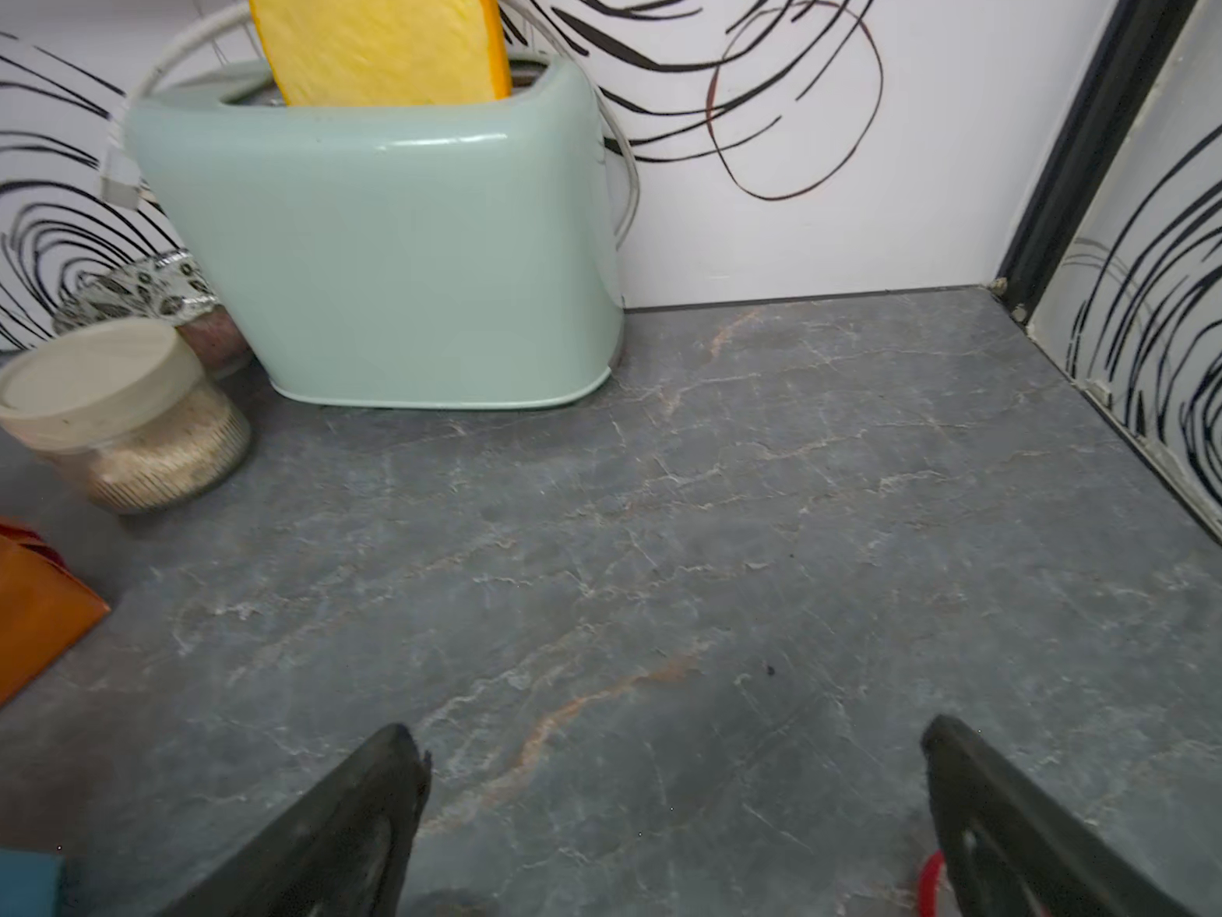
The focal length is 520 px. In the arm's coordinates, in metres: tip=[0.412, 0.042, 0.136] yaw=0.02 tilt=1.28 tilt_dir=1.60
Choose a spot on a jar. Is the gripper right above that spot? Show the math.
Jar: at (111, 402)
Going straight down, the gripper lands at: (678, 885)
Offset right in the picture ≈ -0.271 m
Offset up in the picture ≈ 0.160 m
Picture right, in the arm's axes = (cos(yaw), sin(yaw)) = (cos(0.02), sin(0.02)) = (1.000, 0.020)
Picture up, in the arm's axes = (-sin(yaw), cos(yaw)) = (-0.020, 1.000)
Move = offset right * picture right + offset up * picture up = -0.271 * (1.000, 0.020) + 0.160 * (-0.020, 1.000) = (-0.274, 0.155) m
New position = tip + move = (0.412, 0.042) + (-0.274, 0.155) = (0.138, 0.197) m
Length of the move = sqrt((-0.274)^2 + 0.155^2) = 0.315 m
Lined up (within 0.02 m)? 0.315 >= 0.02, so no
